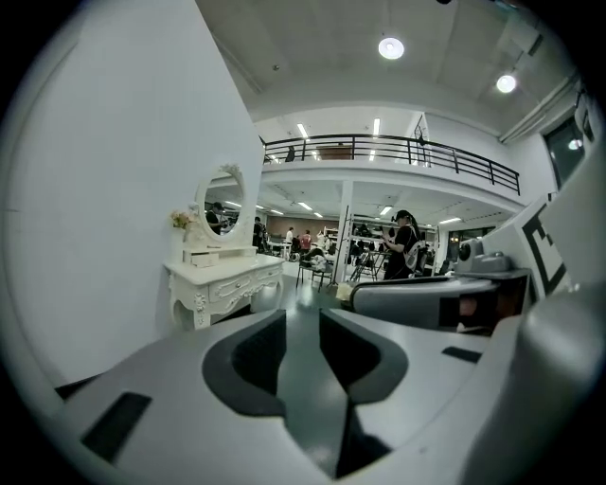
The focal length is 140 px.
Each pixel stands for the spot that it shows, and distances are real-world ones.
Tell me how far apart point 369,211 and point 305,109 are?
3.911 metres

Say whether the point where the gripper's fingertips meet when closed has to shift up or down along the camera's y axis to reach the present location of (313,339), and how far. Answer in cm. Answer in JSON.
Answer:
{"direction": "down", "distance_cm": 94.6}

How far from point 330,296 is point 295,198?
3706 mm

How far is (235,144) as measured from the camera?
3.596 feet

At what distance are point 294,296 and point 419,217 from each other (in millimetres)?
4976

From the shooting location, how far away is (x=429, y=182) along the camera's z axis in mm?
2303

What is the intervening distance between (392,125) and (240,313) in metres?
6.442

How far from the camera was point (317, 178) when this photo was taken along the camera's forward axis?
10.247ft

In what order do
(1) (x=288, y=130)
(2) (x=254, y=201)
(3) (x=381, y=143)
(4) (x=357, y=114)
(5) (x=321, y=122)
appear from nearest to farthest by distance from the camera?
(2) (x=254, y=201) → (3) (x=381, y=143) → (4) (x=357, y=114) → (5) (x=321, y=122) → (1) (x=288, y=130)

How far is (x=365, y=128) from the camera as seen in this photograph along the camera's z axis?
154.76 inches

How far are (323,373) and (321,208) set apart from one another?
16.681 feet

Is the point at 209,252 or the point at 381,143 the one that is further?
the point at 381,143

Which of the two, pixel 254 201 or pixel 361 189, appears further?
pixel 361 189

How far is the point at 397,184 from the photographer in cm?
258.1

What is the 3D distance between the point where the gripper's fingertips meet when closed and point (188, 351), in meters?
0.088

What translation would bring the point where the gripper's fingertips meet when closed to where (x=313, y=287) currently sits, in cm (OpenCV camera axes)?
(21.9, 87.1, 274.5)

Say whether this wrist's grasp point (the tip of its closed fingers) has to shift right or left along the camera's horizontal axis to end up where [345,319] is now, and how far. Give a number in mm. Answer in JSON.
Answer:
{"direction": "right", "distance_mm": 22}

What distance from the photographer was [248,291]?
97.8cm

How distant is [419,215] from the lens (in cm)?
407.2

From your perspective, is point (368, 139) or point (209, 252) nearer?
point (209, 252)

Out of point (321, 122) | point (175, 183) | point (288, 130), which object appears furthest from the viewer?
point (288, 130)

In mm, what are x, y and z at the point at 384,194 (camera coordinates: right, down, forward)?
(2254, -1322, 3506)

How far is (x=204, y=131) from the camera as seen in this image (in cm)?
77.7

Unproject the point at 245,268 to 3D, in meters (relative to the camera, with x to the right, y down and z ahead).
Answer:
(-0.395, 0.180, 0.941)

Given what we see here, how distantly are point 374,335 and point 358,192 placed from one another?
4.143 meters

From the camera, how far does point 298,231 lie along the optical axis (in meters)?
5.925

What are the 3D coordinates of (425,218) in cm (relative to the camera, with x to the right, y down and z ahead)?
(430.0, -85.4, 407.0)
